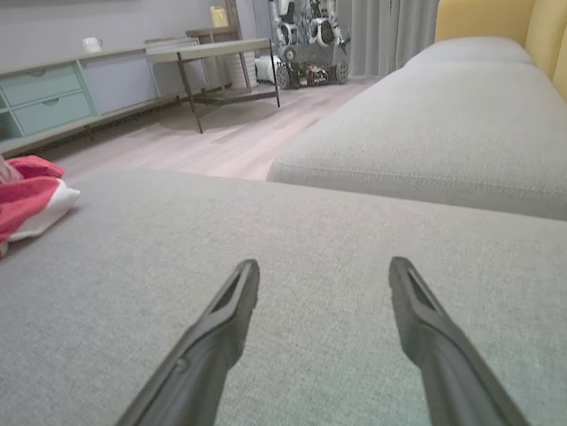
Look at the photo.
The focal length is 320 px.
How far into the scene is the surface at x=314, y=371, counting from the camera? (in cm)

~16.2 cm.

Work out how far the surface at x=354, y=418 is from the camera's viewpoint. (in cm)

~13.8 cm.

I wonder if the surface at x=346, y=80 is further away from the camera than the surface at x=122, y=367. Answer yes or no.

Yes.

Distance, the surface at x=360, y=77 to the surface at x=122, y=367? (in cm)

~377.9 cm.

What's the length of the vector from the surface at x=277, y=123 to the surface at x=346, y=80? (in cm)

~146.3 cm.

Distance between the surface at x=354, y=418 and the surface at x=314, y=371 please
(in cm)

~3.2 cm.

